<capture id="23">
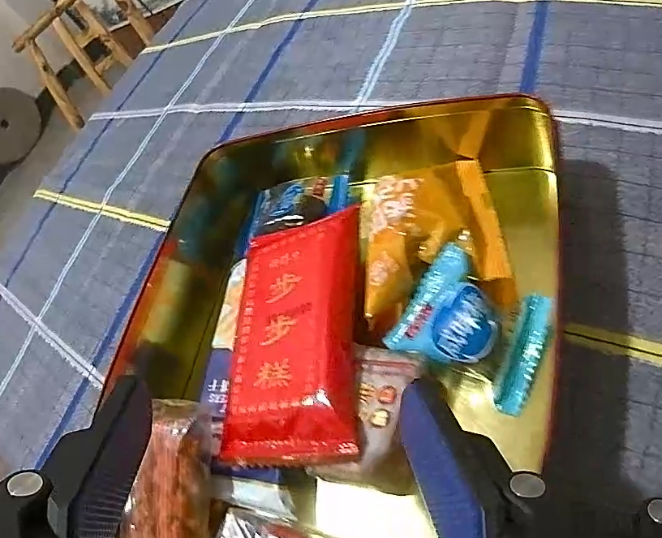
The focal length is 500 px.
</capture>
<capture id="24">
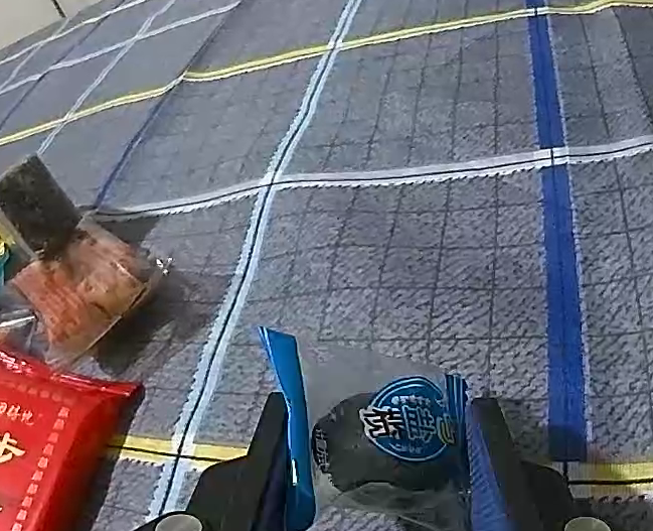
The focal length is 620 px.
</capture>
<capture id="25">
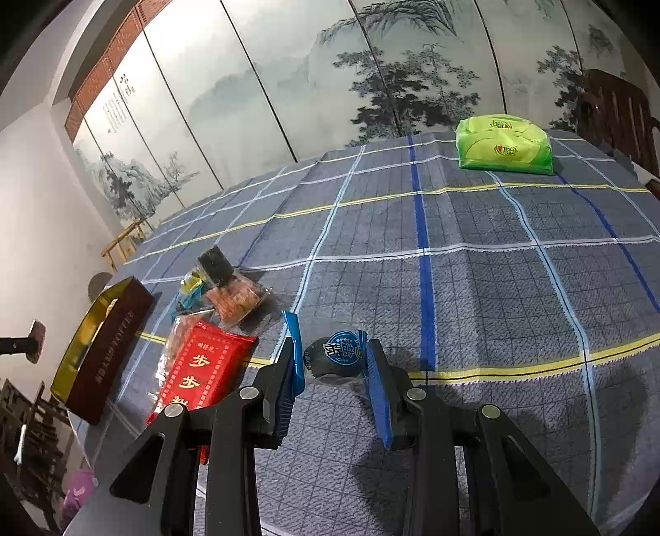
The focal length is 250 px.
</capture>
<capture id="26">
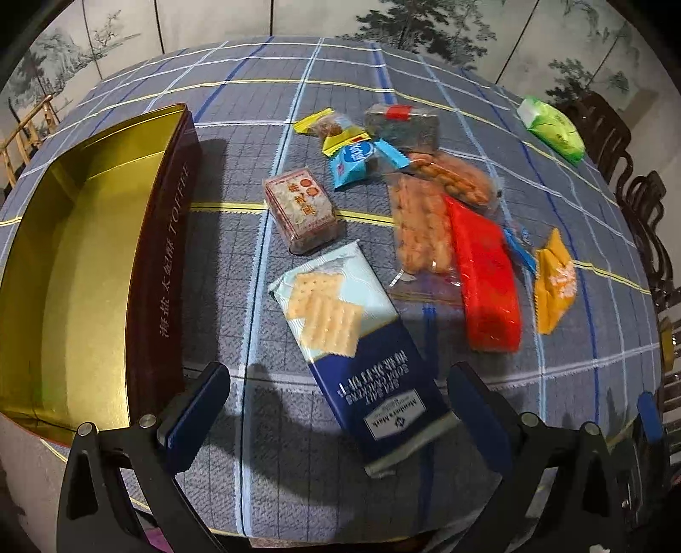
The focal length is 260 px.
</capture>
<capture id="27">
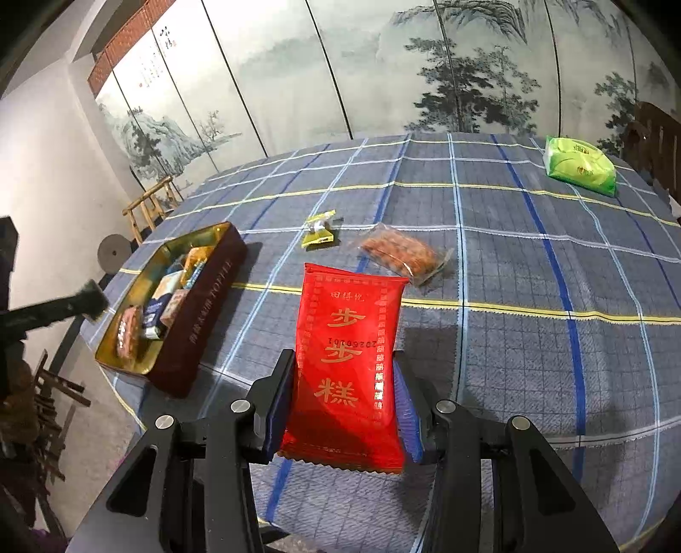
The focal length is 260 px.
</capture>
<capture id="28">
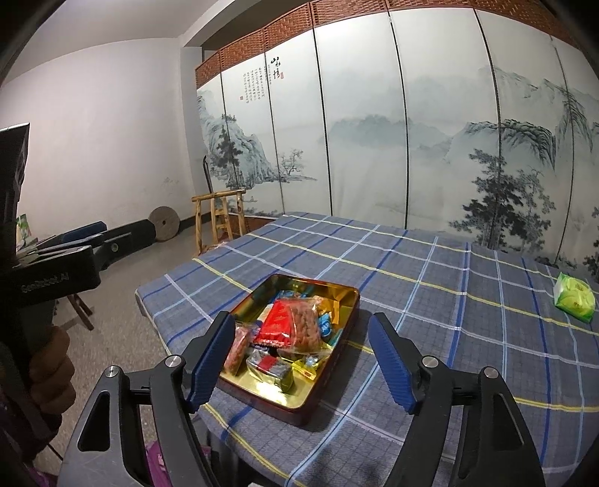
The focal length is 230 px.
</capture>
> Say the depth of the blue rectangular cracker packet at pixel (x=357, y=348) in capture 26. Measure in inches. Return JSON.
{"result_in": 5.1}
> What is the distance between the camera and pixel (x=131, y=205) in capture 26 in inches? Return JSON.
{"result_in": 6.2}
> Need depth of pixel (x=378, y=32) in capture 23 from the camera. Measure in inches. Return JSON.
{"result_in": 13.1}
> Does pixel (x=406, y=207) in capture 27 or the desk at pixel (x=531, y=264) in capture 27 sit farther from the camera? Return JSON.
{"result": "pixel (x=406, y=207) in capture 27"}
